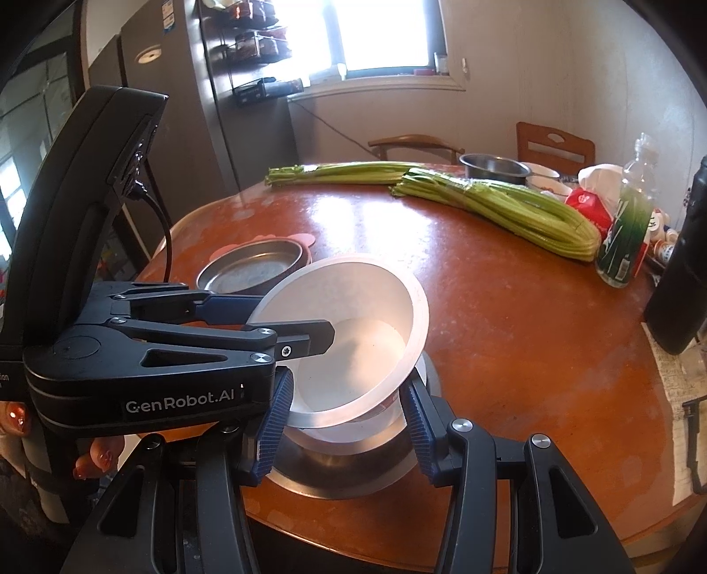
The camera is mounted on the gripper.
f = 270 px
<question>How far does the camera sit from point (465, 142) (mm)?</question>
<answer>About 1101 mm.</answer>
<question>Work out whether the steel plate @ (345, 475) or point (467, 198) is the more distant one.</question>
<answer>point (467, 198)</answer>
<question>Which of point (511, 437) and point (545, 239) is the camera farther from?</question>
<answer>Point (545, 239) is further.</answer>
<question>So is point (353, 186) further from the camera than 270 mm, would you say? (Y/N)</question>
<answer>Y</answer>
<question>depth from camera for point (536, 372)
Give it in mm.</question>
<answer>205 mm.</answer>
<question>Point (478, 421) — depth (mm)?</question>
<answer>Close to 187 mm.</answer>
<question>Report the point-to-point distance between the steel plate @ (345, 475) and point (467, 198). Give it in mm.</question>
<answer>Straight line: 443 mm.</answer>
